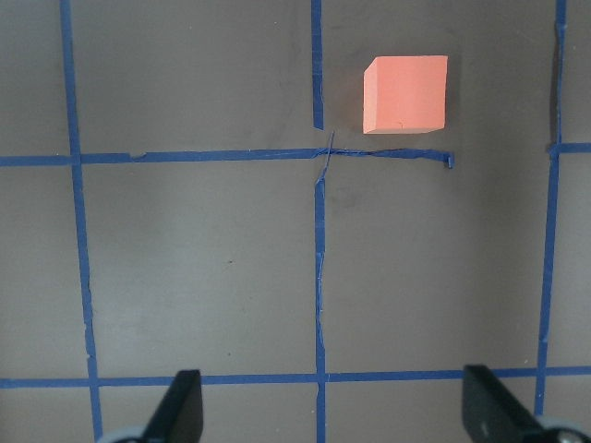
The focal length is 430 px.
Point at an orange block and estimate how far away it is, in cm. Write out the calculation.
Position in the image: (403, 87)
Opposite edges: (364, 94), (444, 94)
Size in the image = 444 − 364 = 80 px
Physical size ≈ 7.3 cm
Depth = focal length × physical size ÷ size in the image = 430 × 7.3 ÷ 80 = 39.2 cm
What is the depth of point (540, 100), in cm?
42.4
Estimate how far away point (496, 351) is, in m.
0.460
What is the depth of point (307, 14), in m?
0.414
